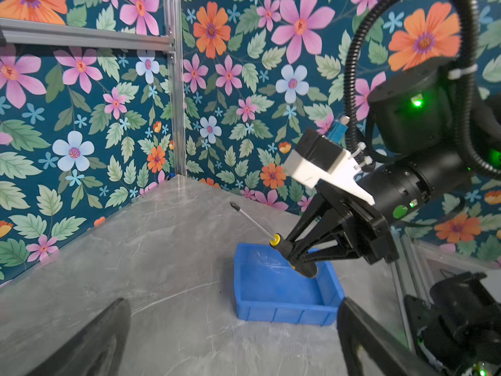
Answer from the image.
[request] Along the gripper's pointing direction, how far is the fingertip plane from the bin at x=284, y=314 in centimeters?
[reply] about 18.2 centimetres
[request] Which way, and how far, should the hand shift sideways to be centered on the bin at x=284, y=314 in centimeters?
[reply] 9.1 centimetres right
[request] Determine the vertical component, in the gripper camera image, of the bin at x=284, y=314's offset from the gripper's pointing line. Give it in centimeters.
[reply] 27.1 centimetres down
